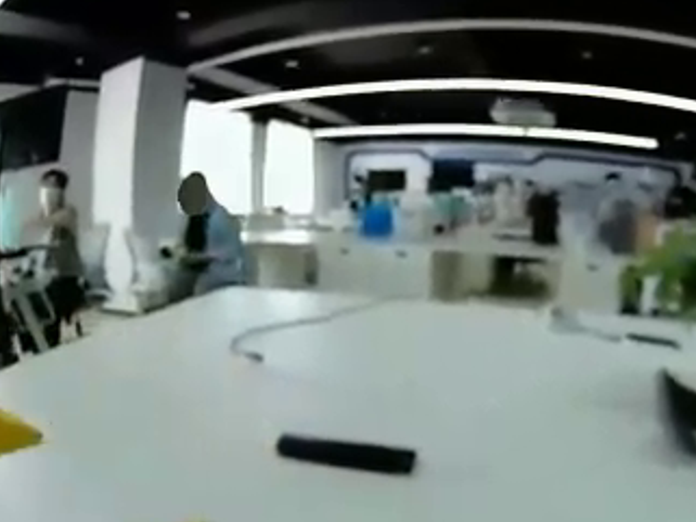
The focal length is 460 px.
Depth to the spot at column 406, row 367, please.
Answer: approximately 72 cm
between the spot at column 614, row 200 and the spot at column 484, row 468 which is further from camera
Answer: the spot at column 614, row 200
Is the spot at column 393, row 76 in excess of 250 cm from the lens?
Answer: yep
